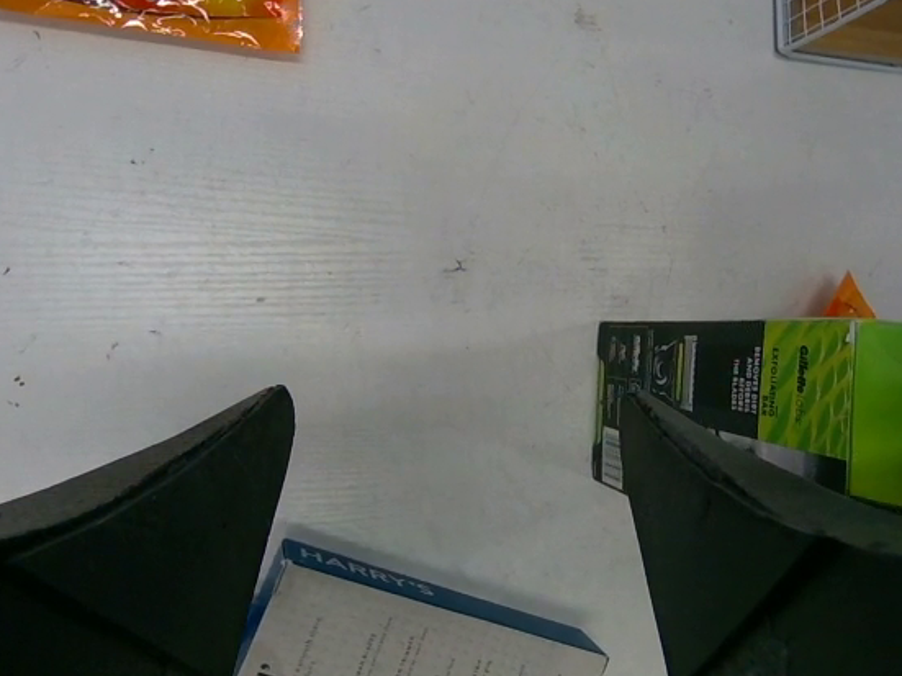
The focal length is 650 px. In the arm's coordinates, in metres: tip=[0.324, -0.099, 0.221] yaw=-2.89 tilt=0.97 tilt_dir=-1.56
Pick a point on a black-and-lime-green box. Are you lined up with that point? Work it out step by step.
Black-and-lime-green box: pixel (812, 393)
Where the gripper would land if lowered vertically: (348, 371)
Offset right in the image ≈ 0.147 m
Offset up in the image ≈ -0.003 m
Image right, in the arm's axes = (cos(yaw), sin(yaw)) = (cos(-2.89), sin(-2.89)) = (-0.969, -0.249)
Image up, in the arm's axes = (-sin(yaw), cos(yaw)) = (0.249, -0.969)
Move = offset right * image right + offset up * image up = 0.147 * (-0.969, -0.249) + (-0.003) * (0.249, -0.969) = (-0.143, -0.034) m
Goal = tip + move = (0.324, -0.099) + (-0.143, -0.034) = (0.181, -0.133) m
Length of the move = sqrt((-0.143)^2 + (-0.034)^2) = 0.147 m
Lined up (within 0.02 m)? 0.147 >= 0.02, so no
